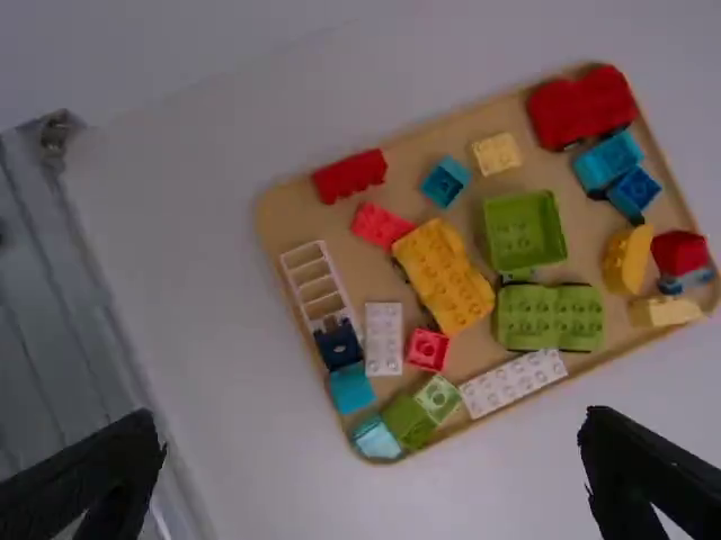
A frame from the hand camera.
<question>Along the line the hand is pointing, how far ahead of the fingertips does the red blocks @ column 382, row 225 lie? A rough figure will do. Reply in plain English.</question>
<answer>The fingertips would draw level with the red blocks @ column 382, row 225 after a forward move of 30 centimeters.</answer>
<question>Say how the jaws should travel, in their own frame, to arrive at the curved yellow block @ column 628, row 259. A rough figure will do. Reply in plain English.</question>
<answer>The fingertips will meet the curved yellow block @ column 628, row 259 after a gripper-frame move of 23 centimeters right, 8 centimeters down and 28 centimeters forward.</answer>
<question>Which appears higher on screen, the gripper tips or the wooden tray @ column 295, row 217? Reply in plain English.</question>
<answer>In the shot, the wooden tray @ column 295, row 217 appears higher than the gripper tips.</answer>
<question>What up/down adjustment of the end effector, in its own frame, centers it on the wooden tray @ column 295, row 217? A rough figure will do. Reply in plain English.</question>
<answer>The TCP, moving up or down in the gripper's frame to center on the wooden tray @ column 295, row 217, needs to go 6 centimeters down.</answer>
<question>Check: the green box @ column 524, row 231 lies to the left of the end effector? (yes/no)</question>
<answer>no</answer>
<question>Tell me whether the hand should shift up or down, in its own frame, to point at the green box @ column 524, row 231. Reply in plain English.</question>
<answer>In the gripper frame, the vertical direction toward the green box @ column 524, row 231 is down.</answer>
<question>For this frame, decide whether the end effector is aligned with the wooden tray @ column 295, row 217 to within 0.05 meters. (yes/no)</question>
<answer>no</answer>
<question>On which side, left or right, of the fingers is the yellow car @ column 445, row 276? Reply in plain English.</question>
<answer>Aligning the TCP with the yellow car @ column 445, row 276 requires a shift to the right.</answer>
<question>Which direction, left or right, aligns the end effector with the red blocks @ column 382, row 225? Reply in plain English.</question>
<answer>Measured against the claw, the red blocks @ column 382, row 225 lies right.</answer>
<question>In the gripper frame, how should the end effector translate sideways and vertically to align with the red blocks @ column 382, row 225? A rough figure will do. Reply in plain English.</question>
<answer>The sideways and vertical offset from the gripper's axis to the red blocks @ column 382, row 225 is 1 centimeter right and 6 centimeters down.</answer>
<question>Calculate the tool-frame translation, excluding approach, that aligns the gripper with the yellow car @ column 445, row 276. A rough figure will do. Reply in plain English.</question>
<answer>The alignment correction needed for the yellow car @ column 445, row 276 in gripper coordinates is 6 centimeters right and 10 centimeters down.</answer>
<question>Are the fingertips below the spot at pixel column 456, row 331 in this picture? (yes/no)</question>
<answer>Yes.</answer>
